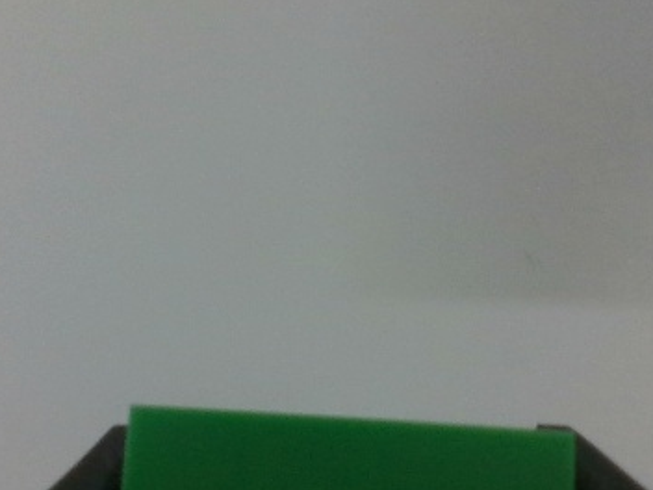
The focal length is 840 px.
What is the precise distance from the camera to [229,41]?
0.743 feet

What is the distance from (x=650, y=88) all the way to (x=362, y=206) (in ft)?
0.279

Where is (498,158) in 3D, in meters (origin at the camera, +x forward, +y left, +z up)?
(0.229, -0.046, 0.023)

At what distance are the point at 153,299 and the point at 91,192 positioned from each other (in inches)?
1.29

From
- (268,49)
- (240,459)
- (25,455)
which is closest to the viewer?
(240,459)

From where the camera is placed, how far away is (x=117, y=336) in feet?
0.697

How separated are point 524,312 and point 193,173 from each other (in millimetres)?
94

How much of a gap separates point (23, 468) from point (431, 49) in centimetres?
15.3

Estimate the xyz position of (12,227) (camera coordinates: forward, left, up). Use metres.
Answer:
(0.214, 0.082, 0.005)

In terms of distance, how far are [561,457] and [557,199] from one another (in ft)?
0.452

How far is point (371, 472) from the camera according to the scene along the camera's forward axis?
0.096 m

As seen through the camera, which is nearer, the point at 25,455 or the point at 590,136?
the point at 25,455

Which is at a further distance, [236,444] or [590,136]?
[590,136]

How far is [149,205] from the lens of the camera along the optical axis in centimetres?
21.8

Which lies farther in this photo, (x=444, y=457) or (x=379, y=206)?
(x=379, y=206)

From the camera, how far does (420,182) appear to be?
0.740ft

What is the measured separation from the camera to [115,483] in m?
0.096

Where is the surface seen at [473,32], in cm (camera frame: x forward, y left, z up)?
(23.3, -4.0, 5.8)

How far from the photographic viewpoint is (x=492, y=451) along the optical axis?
0.098m

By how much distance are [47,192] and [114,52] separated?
0.136 feet

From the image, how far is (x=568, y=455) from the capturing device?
0.329 feet

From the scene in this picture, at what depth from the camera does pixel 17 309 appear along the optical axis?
211 mm

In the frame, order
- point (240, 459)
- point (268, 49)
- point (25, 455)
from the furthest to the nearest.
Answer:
point (268, 49) → point (25, 455) → point (240, 459)
